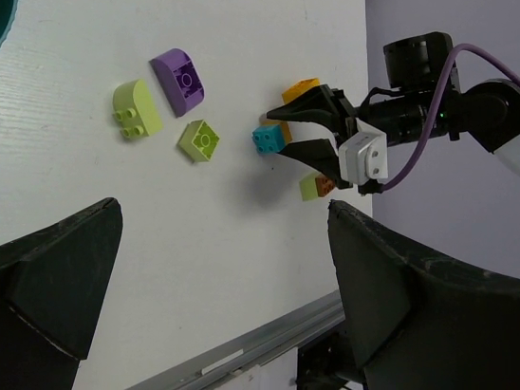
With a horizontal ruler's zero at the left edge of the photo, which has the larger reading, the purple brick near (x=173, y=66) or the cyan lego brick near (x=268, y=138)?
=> the cyan lego brick
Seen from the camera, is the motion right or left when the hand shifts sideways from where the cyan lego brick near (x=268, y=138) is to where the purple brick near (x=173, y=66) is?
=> left
